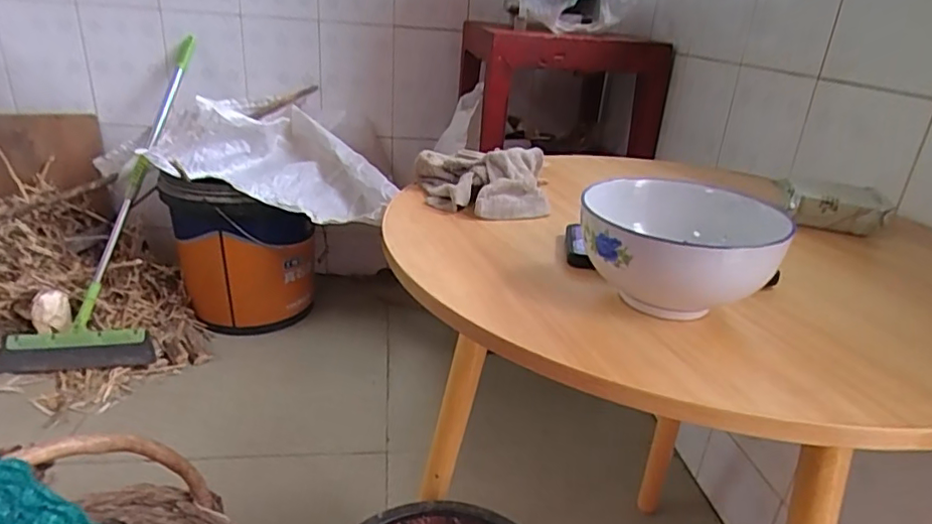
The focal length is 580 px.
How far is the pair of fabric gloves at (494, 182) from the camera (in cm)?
63.4
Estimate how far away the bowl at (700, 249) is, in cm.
41.3
